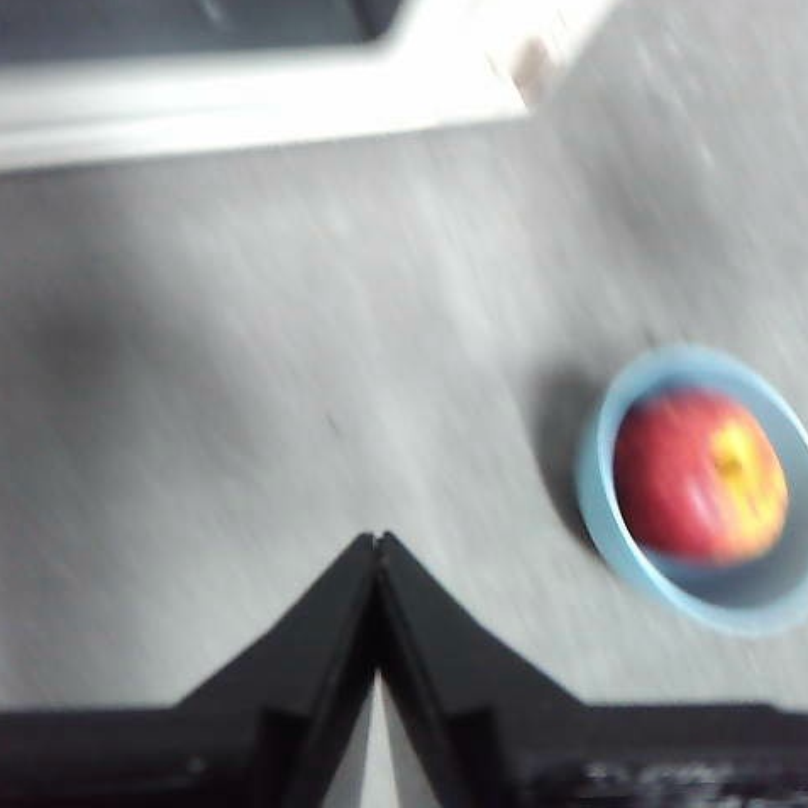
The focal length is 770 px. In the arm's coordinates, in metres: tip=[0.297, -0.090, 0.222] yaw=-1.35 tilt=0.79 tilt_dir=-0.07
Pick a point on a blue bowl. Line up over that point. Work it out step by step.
Blue bowl: at (796, 583)
Going straight down, the gripper lands at: (235, 669)
Offset right in the picture ≈ 0.239 m
Offset up in the picture ≈ 0.036 m
Picture right, in the arm's axes = (cos(yaw), sin(yaw)) = (cos(-1.35), sin(-1.35)) = (0.219, -0.976)
Picture up, in the arm's axes = (-sin(yaw), cos(yaw)) = (0.976, 0.219)
Move = offset right × picture right + offset up × picture up = 0.239 × (0.219, -0.976) + 0.036 × (0.976, 0.219) = (0.087, -0.225) m
Target = tip + move = (0.297, -0.090) + (0.087, -0.225) = (0.384, -0.315) m
Distance to move = √(0.087² + (-0.225)²) = 0.241 m
Lined up before moving (within 0.02 m)? 0.241 ≥ 0.02, so no
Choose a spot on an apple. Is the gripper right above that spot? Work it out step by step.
Apple: at (697, 473)
Going straight down, the gripper lands at: (235, 669)
Offset right in the picture ≈ 0.189 m
Offset up in the picture ≈ 0.080 m
Picture right, in the arm's axes = (cos(yaw), sin(yaw)) = (cos(-1.35), sin(-1.35)) = (0.219, -0.976)
Picture up, in the arm's axes = (-sin(yaw), cos(yaw)) = (0.976, 0.219)
Move = offset right × picture right + offset up × picture up = 0.189 × (0.219, -0.976) + 0.080 × (0.976, 0.219) = (0.119, -0.167) m
Target = tip + move = (0.297, -0.090) + (0.119, -0.167) = (0.416, -0.257) m
Distance to move = √(0.119² + (-0.167)²) = 0.205 m
Lined up (within 0.02 m)? 0.205 ≥ 0.02, so no
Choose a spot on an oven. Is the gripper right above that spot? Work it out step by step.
Oven: at (193, 95)
Going straight down, the gripper lands at: (235, 669)
Offset right in the picture ≈ -0.039 m
Offset up in the picture ≈ 0.224 m
Picture right, in the arm's axes = (cos(yaw), sin(yaw)) = (cos(-1.35), sin(-1.35)) = (0.219, -0.976)
Picture up, in the arm's axes = (-sin(yaw), cos(yaw)) = (0.976, 0.219)
Move = offset right × picture right + offset up × picture up = -0.039 × (0.219, -0.976) + 0.224 × (0.976, 0.219) = (0.210, 0.087) m
Target = tip + move = (0.297, -0.090) + (0.210, 0.087) = (0.507, -0.003) m
Distance to move = √(0.210² + 0.087²) = 0.227 m
Lined up (within 0.02 m)? 0.227 ≥ 0.02, so no
